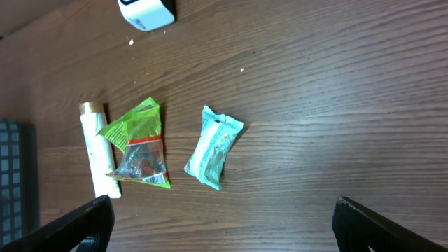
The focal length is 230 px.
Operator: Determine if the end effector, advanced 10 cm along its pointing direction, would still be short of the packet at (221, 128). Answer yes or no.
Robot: Yes
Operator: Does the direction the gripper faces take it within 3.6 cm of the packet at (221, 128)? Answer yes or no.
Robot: No
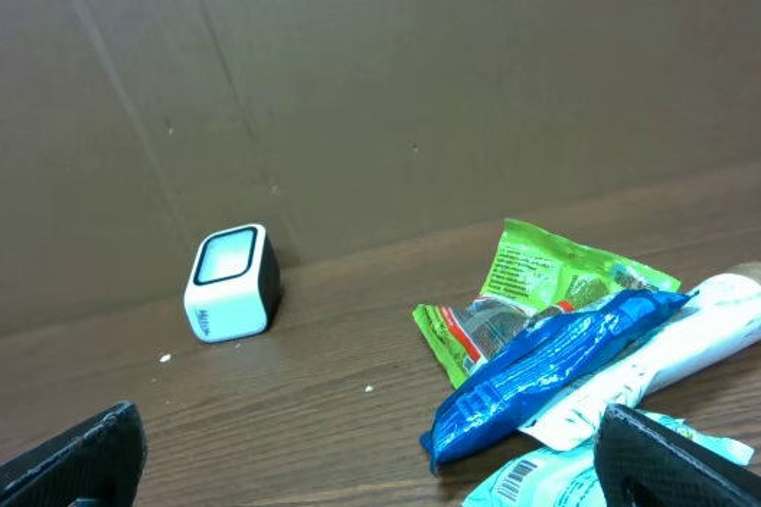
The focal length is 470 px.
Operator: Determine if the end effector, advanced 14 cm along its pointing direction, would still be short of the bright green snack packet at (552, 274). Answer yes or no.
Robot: Yes
